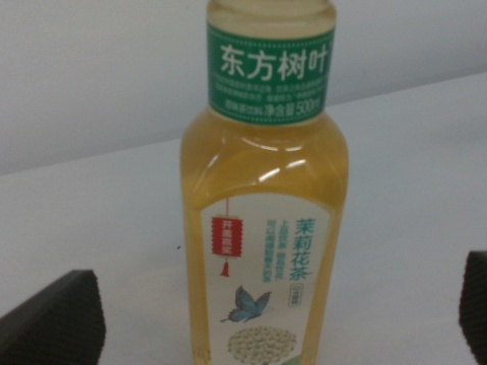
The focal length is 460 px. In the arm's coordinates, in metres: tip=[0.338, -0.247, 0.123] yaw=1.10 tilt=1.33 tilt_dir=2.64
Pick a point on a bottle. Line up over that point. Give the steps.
Bottle: pixel (265, 148)
Going straight down, the gripper lands: below the picture
Error right in the picture ≈ -0.004 m
Error up in the picture ≈ 0.058 m
Picture right, in the arm's axes = (cos(yaw), sin(yaw)) = (cos(1.10), sin(1.10)) = (0.454, 0.891)
Picture up, in the arm's axes = (-sin(yaw), cos(yaw)) = (-0.891, 0.454)
Move = error right * picture right + error up * picture up = -0.004 * (0.454, 0.891) + 0.058 * (-0.891, 0.454) = (-0.053, 0.023) m
New position = tip + move = (0.338, -0.247) + (-0.053, 0.023) = (0.285, -0.224) m
Length of the move = sqrt((-0.053)^2 + 0.023^2) = 0.058 m
Lined up already (within 0.02 m)? 0.058 >= 0.02, so no
